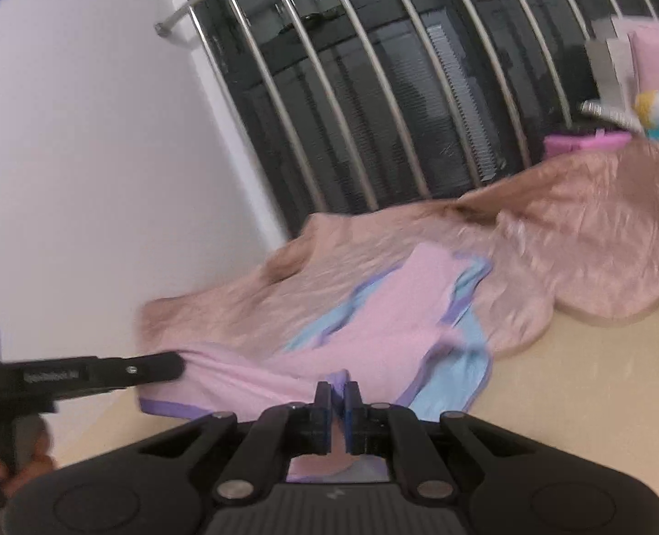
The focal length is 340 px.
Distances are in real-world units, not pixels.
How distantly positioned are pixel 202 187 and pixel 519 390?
888mm

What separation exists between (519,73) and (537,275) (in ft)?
1.834

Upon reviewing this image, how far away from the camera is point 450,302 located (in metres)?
0.374

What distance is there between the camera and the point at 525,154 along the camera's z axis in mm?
659

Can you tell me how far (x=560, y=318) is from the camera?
0.274 meters

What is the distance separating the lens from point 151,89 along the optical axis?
2.474 feet

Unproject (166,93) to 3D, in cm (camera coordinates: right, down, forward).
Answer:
(-46.2, -51.3, 80.3)

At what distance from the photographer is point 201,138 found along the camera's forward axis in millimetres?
910

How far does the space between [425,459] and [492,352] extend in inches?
9.58

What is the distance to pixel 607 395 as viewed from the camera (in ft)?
0.563

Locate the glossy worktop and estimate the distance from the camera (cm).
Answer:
(589, 390), 18.5 cm

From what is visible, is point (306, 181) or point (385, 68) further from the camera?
point (306, 181)

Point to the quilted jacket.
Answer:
[589,253]

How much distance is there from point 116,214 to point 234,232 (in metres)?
0.383

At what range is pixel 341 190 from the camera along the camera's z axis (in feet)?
2.909

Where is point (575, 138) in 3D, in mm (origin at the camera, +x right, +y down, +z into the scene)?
(430, -248, 458)

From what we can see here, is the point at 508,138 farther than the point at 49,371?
Yes

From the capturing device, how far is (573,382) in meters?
0.201

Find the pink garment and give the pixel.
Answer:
(383,326)

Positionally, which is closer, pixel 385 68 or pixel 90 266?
pixel 90 266
